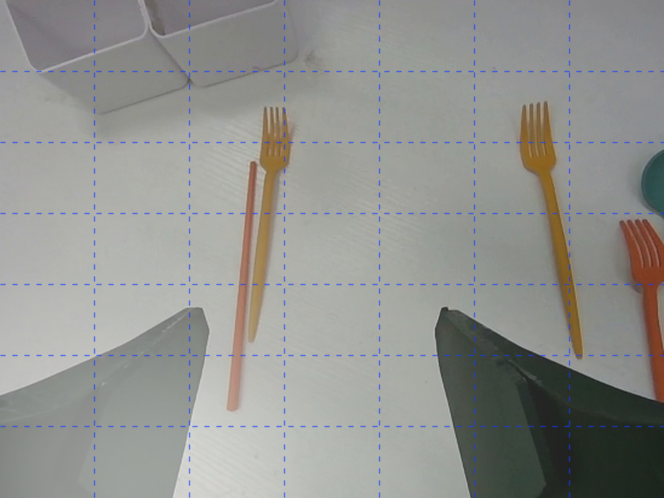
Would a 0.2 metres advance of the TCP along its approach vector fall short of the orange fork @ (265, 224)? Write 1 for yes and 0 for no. 0
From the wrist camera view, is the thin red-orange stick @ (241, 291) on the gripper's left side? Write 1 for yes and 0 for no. 1
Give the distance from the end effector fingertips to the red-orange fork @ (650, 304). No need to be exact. roughly 0.27 metres
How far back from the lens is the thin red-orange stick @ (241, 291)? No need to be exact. roughly 0.35 metres
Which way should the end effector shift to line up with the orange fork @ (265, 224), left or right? left
